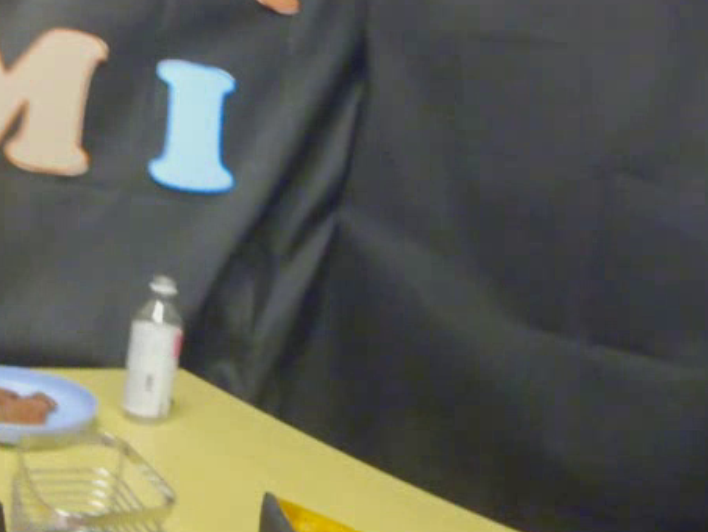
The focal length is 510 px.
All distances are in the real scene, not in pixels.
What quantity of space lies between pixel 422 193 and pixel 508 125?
0.29 m

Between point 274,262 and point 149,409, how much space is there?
0.64 metres

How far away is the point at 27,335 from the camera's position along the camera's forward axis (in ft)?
2.43

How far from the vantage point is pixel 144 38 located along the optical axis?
893mm

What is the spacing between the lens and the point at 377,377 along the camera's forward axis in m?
1.15

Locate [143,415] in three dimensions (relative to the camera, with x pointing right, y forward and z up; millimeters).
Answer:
(-254, 572, -215)

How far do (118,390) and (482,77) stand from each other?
3.732 ft

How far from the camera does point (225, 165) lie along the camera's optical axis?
1061 mm

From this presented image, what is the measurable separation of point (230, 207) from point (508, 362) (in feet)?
2.25

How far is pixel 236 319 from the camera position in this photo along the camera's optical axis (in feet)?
3.65

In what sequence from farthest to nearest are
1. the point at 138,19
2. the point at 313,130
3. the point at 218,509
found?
the point at 313,130 > the point at 138,19 > the point at 218,509

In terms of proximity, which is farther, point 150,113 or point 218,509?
point 150,113

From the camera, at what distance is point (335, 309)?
1251 millimetres

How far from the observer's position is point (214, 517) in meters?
0.37

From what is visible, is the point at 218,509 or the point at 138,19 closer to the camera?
the point at 218,509

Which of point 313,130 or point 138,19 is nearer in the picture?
point 138,19

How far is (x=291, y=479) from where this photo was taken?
48.9cm

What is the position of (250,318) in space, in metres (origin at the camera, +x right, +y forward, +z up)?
(-0.234, 1.144, -0.136)

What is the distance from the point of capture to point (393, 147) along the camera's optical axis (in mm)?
1276

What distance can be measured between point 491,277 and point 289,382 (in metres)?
0.57

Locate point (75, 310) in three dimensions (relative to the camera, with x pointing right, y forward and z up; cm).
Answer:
(-49.2, 81.1, -8.9)

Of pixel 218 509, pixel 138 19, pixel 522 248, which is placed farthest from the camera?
pixel 522 248

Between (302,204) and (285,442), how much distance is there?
2.387 feet
